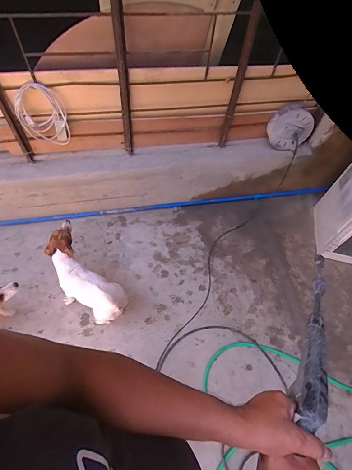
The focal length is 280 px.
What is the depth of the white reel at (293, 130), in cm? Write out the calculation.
Edges: (266, 126), (314, 126)
True size ≈ 25.9 cm
Size in the image = 314 − 266 = 48 px
Distance from the camera = focal length × true size / size in the image = 280 × 25.9 / 48 = 151.1 cm
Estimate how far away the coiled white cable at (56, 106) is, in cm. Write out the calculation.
Edges: (18, 89), (69, 141)
True size ≈ 33.4 cm
Size in the image = √((69 − 18)² + (141 − 89)²) = 73 px
Distance from the camera = focal length × true size / size in the image = 280 × 33.4 / 73 = 128.1 cm
